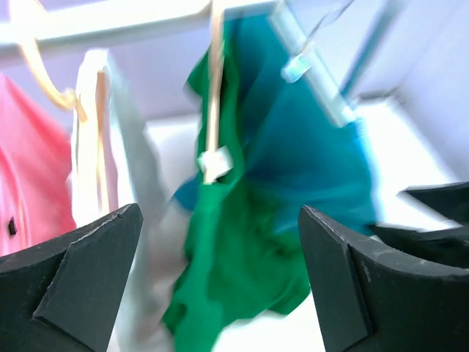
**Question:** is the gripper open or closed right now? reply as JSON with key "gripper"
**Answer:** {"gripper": "open"}

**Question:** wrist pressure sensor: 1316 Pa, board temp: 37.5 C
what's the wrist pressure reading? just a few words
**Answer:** 1316 Pa

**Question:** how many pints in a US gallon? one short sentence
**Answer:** There are 8 US pints in a US gallon.

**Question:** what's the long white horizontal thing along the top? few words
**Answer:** a hanging rail

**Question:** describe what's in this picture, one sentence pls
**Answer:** Several colourful garments hang from a white rail, with the black fingers of a gripper in the foreground.

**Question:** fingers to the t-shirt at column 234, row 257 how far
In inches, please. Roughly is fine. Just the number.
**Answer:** 15

